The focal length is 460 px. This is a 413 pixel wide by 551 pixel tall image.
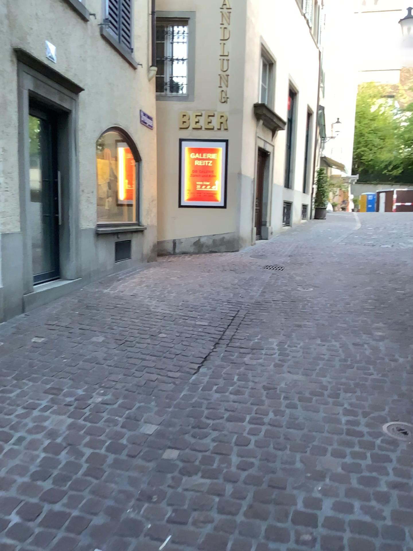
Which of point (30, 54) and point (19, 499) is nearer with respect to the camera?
point (19, 499)

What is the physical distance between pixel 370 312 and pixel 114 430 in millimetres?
3283

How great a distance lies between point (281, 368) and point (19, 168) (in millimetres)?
2922

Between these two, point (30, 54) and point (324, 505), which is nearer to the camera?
point (324, 505)

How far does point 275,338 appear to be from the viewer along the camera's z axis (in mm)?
4094

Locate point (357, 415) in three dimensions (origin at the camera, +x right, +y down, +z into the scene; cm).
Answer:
(89, 85, 267)

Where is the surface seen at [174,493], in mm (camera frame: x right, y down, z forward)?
(-138, 979, 2006)

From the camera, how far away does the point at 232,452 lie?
232 cm

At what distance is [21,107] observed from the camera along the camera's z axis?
13.7 feet

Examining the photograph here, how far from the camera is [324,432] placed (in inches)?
98.1

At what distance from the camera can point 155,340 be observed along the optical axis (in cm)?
397

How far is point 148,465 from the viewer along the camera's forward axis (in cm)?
221

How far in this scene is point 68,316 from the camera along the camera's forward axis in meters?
4.44

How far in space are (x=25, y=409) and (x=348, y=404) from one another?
192cm

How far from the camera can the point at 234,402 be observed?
2.87 metres

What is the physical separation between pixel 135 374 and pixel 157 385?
8.8 inches

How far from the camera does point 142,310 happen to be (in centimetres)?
482

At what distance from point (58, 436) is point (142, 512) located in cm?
72

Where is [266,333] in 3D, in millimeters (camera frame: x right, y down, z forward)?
(563, 591, 4215)

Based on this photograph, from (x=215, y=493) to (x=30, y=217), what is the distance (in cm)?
350
